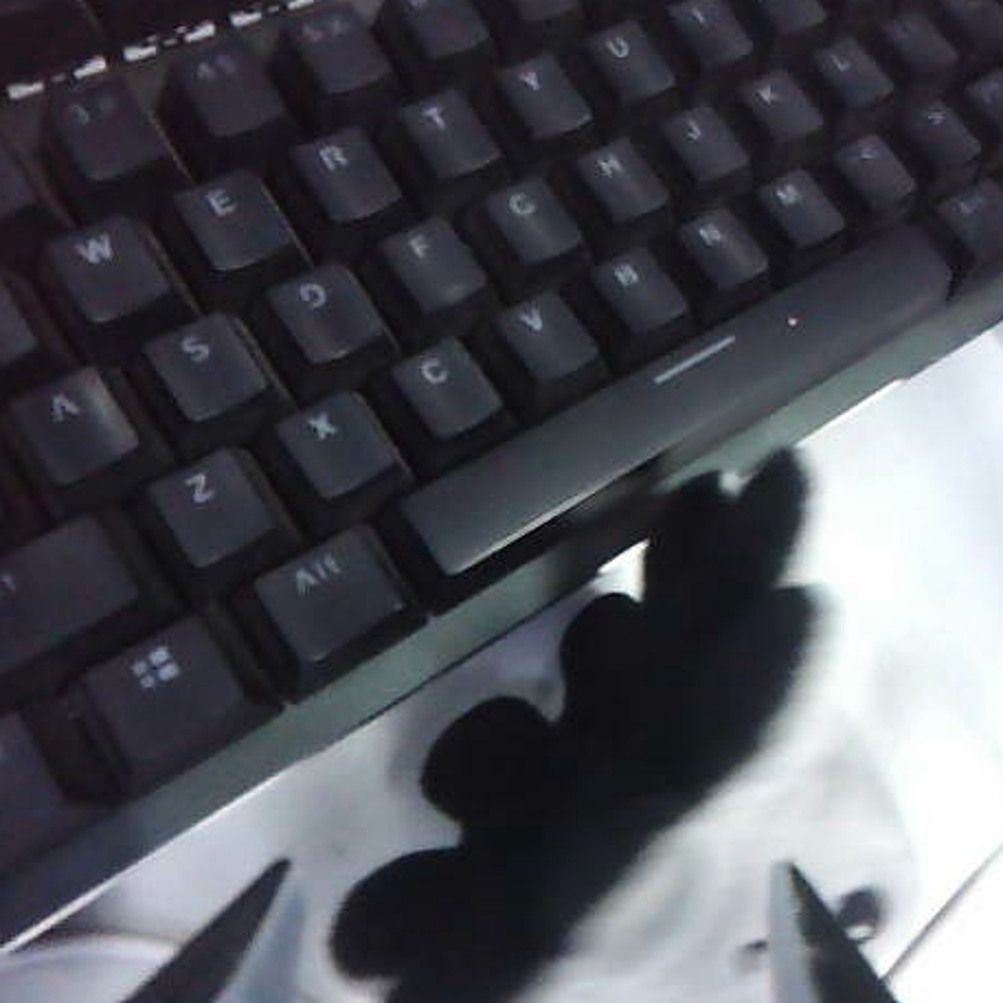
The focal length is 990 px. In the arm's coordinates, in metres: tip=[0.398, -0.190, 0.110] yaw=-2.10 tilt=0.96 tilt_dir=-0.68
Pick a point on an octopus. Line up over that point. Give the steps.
Octopus: at (635, 762)
Spot straight below the gripper: (464, 906)
Offset right in the picture ≈ 0.028 m
Offset up in the picture ≈ 0.025 m
Picture right, in the arm's axes = (cos(yaw), sin(yaw)) = (cos(-2.10), sin(-2.10)) = (-0.505, -0.863)
Picture up, in the arm's axes = (-sin(yaw), cos(yaw)) = (0.863, -0.505)
Move = offset right * picture right + offset up * picture up = 0.028 * (-0.505, -0.863) + 0.025 * (0.863, -0.505) = (0.007, -0.037) m
Target = tip + move = (0.398, -0.190) + (0.007, -0.037) = (0.405, -0.227) m
Length of the move = sqrt(0.007^2 + (-0.037)^2) = 0.038 m
Lined up before moving (within 0.02 m)? 0.038 >= 0.02, so no
